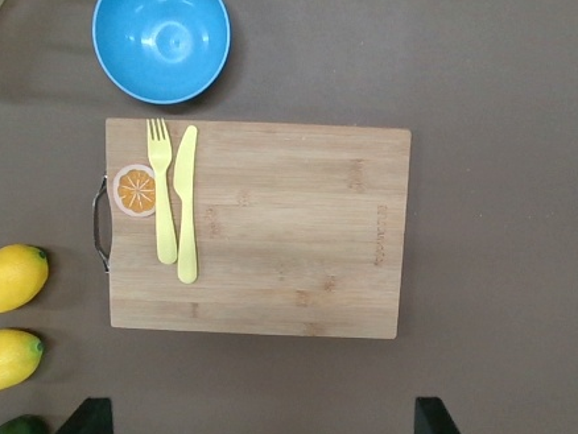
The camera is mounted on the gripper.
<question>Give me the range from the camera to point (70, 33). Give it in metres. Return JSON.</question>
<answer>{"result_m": 0.551}</answer>
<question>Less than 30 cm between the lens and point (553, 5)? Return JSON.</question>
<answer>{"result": false}</answer>
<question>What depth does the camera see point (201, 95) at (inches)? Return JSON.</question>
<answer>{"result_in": 22.0}</answer>
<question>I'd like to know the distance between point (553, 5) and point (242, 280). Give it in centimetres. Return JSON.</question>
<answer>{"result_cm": 44.9}</answer>
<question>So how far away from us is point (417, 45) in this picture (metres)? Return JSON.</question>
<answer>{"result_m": 0.545}</answer>
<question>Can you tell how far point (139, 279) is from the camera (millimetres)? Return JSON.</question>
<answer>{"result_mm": 578}</answer>
